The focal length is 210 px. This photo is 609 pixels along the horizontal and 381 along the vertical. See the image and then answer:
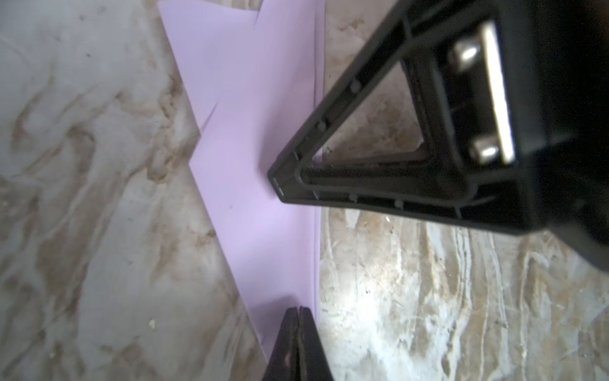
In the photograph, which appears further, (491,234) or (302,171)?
(491,234)

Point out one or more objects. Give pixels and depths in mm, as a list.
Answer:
- paper (250, 131): 103 mm

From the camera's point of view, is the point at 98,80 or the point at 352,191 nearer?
the point at 352,191

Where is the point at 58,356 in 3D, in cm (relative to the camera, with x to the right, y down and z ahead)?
(-9.5, 5.7, 8.4)

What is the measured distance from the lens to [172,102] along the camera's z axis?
99 mm

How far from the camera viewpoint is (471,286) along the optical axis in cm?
11.6

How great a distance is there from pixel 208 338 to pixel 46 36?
5.58 inches

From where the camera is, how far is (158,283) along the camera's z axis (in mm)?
92

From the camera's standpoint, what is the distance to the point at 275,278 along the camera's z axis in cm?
9.9

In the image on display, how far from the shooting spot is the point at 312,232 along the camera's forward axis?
0.10 meters

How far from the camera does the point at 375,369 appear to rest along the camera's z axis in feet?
0.34

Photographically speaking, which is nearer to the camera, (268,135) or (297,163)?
(297,163)

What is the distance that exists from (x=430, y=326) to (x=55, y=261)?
0.17m

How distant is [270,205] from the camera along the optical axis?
10.1 cm

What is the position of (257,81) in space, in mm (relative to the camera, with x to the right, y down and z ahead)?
(-21, -55, 106)

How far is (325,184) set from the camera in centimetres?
7.9

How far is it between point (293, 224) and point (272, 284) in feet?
0.09

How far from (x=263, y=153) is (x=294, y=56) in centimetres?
5.2
